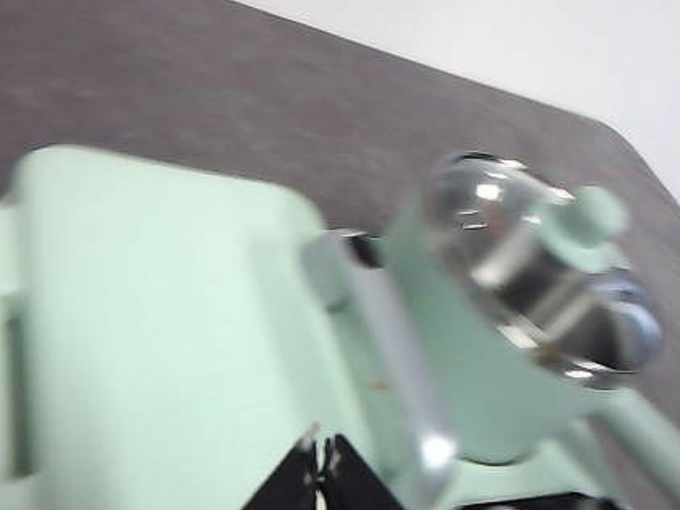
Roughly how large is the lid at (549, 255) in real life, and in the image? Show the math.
Physical size ~ 14.7 cm
Edge pixels: (458, 158), (647, 358)
Size in the image = sqrt((647 - 458)**2 + (358 - 158)**2) = 275 px
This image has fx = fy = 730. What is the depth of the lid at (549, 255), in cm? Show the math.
Distance = focal length * physical size / size in the image = 730 * 14.7 / 275 = 39.0 cm
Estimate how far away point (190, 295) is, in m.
0.33
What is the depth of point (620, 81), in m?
1.02
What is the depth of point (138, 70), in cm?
58.7
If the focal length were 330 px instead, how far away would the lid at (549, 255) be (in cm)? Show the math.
Distance = focal length * physical size / size in the image = 330 * 14.7 / 275 = 17.6 cm
